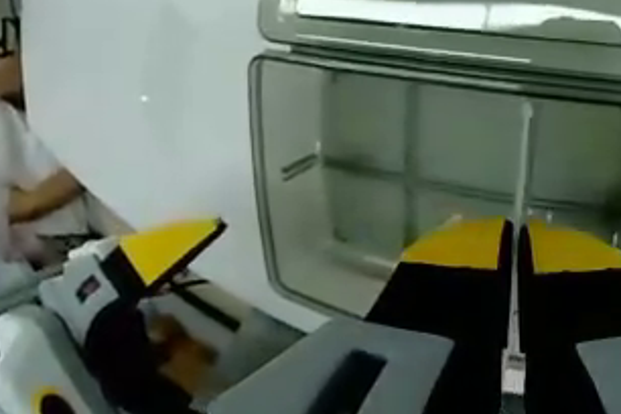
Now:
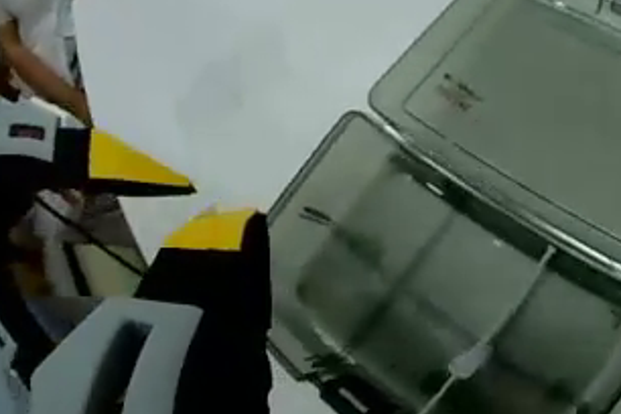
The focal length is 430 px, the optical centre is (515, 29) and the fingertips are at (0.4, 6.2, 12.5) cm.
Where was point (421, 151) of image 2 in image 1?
[342, 52]
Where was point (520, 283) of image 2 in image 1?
[516, 125]
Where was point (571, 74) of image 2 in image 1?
out of view
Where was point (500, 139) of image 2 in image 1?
out of view
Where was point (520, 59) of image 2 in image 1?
out of view
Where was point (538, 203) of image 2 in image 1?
[488, 42]
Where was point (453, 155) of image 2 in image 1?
[374, 35]
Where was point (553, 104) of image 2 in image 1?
out of view
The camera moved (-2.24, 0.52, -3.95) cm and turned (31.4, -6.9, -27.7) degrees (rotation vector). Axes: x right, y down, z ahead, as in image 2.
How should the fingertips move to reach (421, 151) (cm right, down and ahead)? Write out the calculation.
In image 1: (342, 52)
Lens distortion: small
Corrected for the turn = (342, 52) rotated by (-31.4, 6.9, 27.7) degrees = (329, 217)
Disparity in x = 329 - 421 = -92 px
Pixels from centre = 329 - 515 = -186 px
Depth = (focal length · move right - pixels from centre · move ahead) / disparity = (430 · (-2.24) - (-186) · (-3.95)) / (-92) = (-963.2 - 734.7) / (-92) = -1697.9 / (-92) = 18.5 cm
Right of the camera ≈ -4.2 cm
Down from the camera ≈ 5.5 cm
Offset = (right, down, depth) - fingertips = (-4.2, 5.5, 18.5) - (0.4, 6.2, 12.5) = (-4.6, -0.7, 6.0) cm
Between the fingers? no
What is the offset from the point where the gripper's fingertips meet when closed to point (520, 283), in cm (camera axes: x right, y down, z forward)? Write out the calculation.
In image 1: (516, 125)
Lens distortion: too large to triangulate
Estimated depth ≈ 16.9 cm
Right of the camera ≈ 0.2 cm
Down from the camera ≈ 11.4 cm
Offset = (right, down, depth) - fingertips = (0.2, 11.4, 16.9) - (0.4, 6.2, 12.5) = (-0.2, 5.2, 4.4) cm
Between the fingers? no
